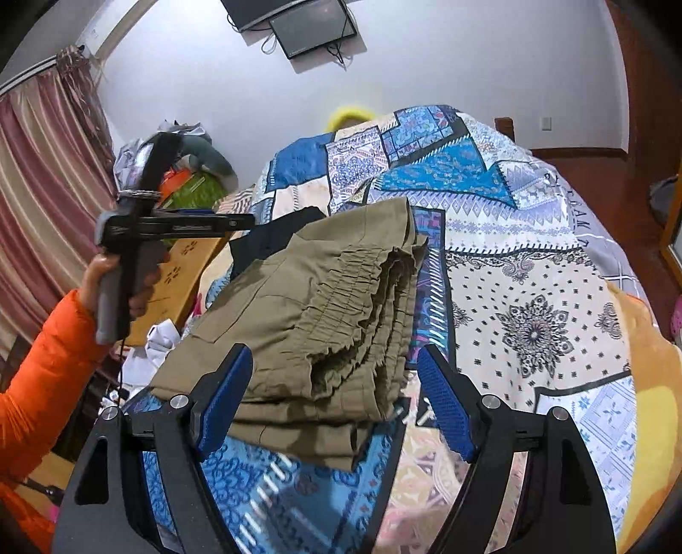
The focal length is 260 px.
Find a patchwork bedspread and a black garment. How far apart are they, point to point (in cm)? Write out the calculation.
Patchwork bedspread: at (515, 301), depth ≈ 26.7 cm
Black garment: at (266, 239), depth ≈ 61.0 cm
Gap across the image ≈ 40.2 cm
Depth gap = 61.0 − 26.7 = 34.3 cm
Straight-line distance = √(gap across the image² + depth gap²) = √(40.2² + 34.3²) = 52.8 cm
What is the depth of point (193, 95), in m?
1.205
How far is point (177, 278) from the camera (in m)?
0.728
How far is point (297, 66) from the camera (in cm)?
108.2
